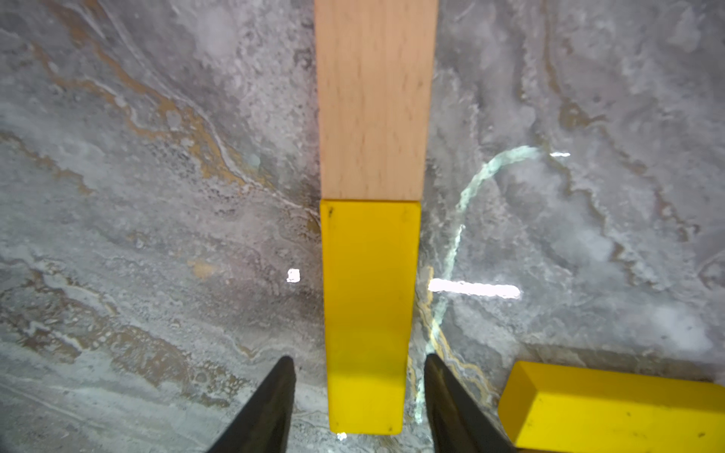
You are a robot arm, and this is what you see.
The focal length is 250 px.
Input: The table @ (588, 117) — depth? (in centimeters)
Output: Around 7.9 centimeters.
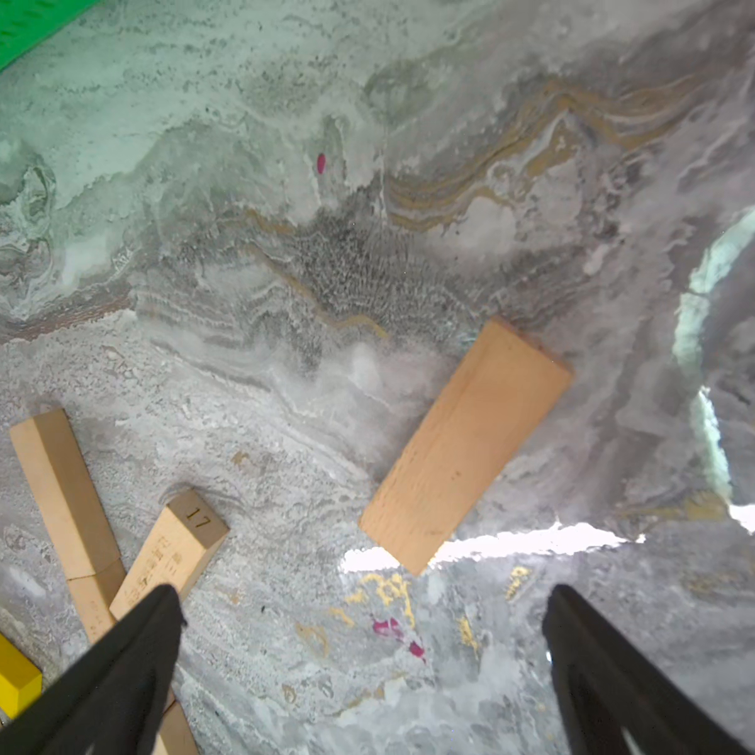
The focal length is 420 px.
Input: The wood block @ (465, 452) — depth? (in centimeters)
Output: Around 11.8 centimeters.
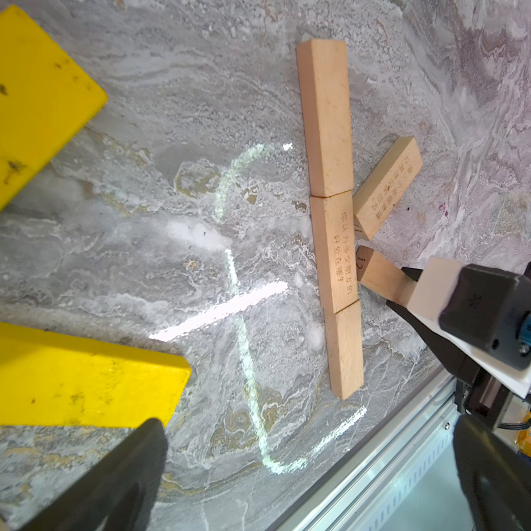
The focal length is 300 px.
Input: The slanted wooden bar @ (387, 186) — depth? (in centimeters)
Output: Around 21.0 centimeters.
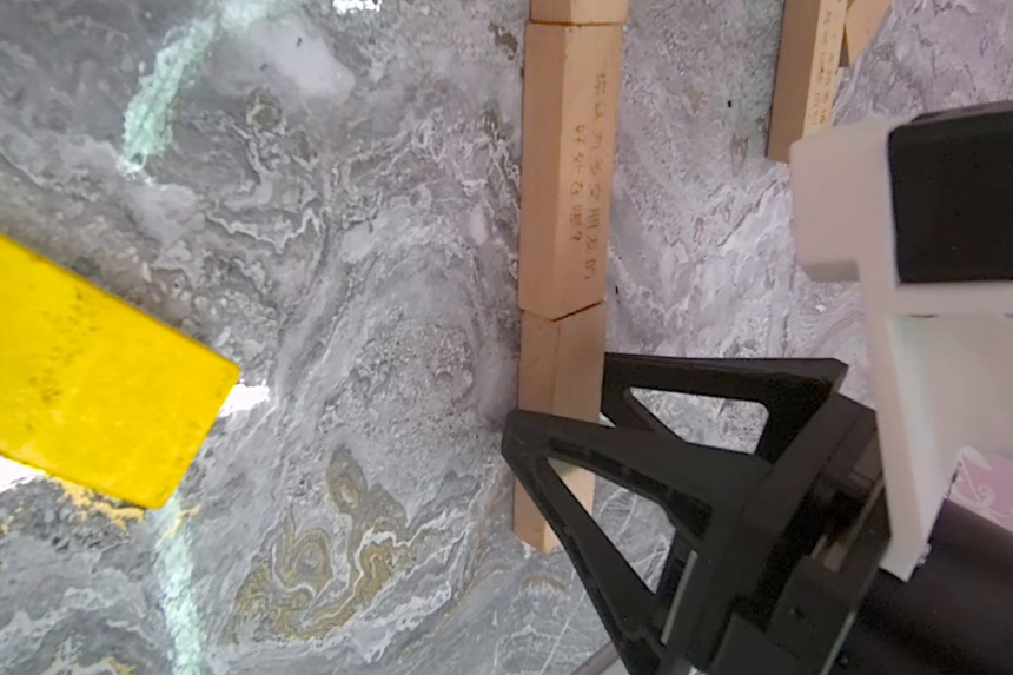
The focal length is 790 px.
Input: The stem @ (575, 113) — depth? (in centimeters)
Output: Around 21.0 centimeters.
